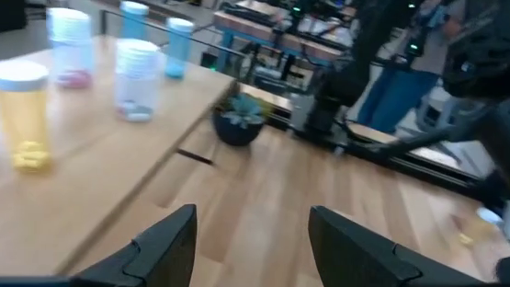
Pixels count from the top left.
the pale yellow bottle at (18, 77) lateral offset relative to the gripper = 4.7 inches to the left
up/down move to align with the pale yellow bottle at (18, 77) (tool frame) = 1.9 inches up
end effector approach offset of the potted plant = 15.4 inches
